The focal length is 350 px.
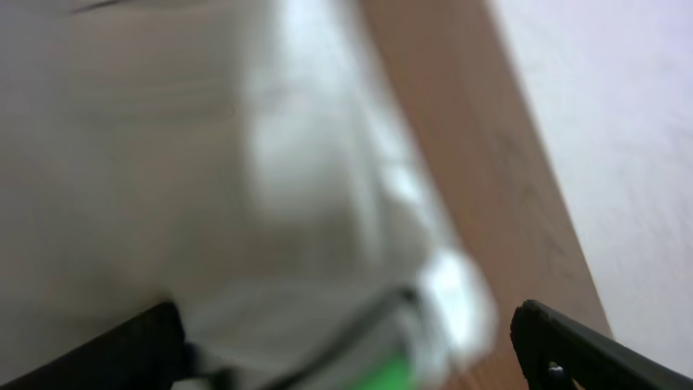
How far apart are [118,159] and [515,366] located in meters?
0.46

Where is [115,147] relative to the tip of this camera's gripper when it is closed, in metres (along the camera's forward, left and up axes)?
(0.045, 0.093, 0.053)

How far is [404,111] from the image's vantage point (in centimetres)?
27.7

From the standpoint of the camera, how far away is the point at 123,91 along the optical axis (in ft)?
0.47

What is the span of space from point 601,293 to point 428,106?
2.115 feet

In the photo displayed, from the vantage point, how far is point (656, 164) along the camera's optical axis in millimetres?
427

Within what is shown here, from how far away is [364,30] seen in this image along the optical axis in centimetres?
24.6

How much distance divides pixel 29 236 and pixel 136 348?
3.19 inches

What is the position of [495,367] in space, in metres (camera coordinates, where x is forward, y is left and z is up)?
(0.384, -0.160, -0.189)

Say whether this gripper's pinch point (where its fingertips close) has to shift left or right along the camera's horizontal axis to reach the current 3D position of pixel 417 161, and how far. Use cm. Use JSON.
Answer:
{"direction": "right", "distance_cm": 5.6}

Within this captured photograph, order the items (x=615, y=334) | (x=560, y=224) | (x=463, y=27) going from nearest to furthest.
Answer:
(x=463, y=27), (x=560, y=224), (x=615, y=334)

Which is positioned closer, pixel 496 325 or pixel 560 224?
pixel 496 325

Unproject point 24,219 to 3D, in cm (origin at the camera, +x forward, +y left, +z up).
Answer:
(12.0, 11.2, -0.8)

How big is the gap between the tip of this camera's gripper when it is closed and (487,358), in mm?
340

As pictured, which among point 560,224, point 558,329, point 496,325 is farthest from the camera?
point 560,224

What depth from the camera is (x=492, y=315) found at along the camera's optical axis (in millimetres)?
379

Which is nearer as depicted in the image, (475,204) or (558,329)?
(558,329)

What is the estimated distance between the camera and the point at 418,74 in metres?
0.29

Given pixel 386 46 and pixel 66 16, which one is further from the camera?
pixel 386 46

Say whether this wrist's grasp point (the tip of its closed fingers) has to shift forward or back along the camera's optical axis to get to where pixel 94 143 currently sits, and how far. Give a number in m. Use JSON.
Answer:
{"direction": "forward", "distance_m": 0.040}

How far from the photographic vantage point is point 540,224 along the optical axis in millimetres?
492

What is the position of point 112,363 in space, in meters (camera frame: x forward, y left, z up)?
(0.068, 0.047, -0.033)

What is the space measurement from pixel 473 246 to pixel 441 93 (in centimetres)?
15.3

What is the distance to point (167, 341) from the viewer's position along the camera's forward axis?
0.09 meters

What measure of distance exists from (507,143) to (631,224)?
0.28 meters

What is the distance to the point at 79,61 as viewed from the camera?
5.18 inches

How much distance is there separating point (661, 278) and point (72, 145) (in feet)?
2.56
